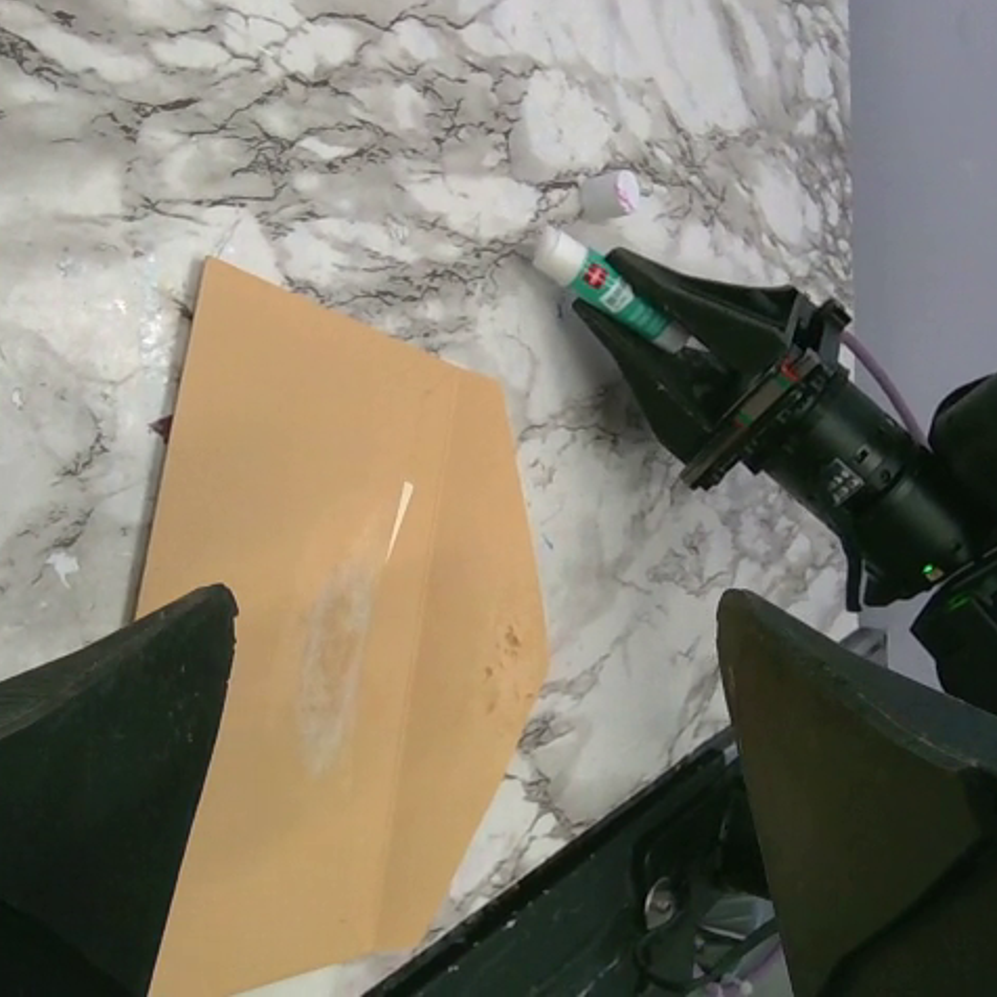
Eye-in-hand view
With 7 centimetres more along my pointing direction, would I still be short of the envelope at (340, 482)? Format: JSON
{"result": true}

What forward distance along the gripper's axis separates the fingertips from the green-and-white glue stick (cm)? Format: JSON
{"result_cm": 21.3}

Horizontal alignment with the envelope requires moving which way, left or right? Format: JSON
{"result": "left"}

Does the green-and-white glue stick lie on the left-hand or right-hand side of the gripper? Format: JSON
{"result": "right"}

